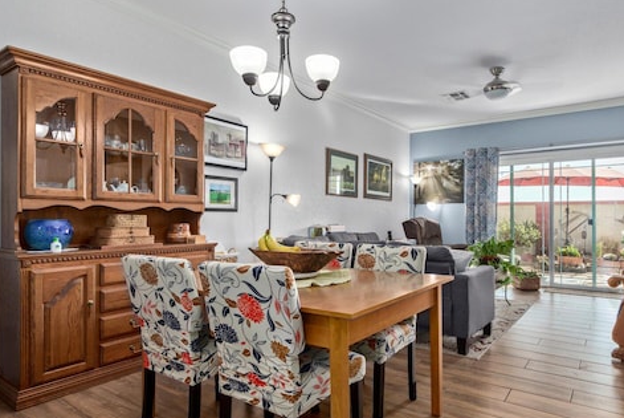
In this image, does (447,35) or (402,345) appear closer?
(402,345)

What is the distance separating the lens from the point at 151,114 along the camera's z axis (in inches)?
124

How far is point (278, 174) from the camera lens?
467 centimetres

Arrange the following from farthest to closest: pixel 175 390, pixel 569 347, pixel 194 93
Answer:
pixel 194 93
pixel 569 347
pixel 175 390

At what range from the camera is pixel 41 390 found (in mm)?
2541

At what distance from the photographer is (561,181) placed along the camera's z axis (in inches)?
235

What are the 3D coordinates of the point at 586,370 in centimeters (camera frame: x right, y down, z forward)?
(197, 116, 273)

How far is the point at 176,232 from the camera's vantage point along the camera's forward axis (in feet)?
11.1

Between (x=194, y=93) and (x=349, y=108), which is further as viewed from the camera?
(x=349, y=108)

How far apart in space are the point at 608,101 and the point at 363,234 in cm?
397

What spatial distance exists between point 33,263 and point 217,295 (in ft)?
4.90

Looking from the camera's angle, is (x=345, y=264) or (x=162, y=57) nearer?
(x=345, y=264)

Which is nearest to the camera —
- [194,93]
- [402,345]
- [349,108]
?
[402,345]

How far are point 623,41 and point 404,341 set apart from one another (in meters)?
3.62

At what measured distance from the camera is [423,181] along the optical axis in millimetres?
7325

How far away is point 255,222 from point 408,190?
3941 mm

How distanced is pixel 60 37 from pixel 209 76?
4.03 ft

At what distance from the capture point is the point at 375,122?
648 cm

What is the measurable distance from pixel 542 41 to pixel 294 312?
12.2 feet

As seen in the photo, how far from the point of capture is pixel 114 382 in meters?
2.81

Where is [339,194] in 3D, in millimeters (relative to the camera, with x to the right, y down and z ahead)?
(400, -199, 5623)

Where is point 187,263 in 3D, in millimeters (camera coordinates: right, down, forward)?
(-503, 224, 1741)

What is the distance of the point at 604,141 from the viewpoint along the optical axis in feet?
17.9
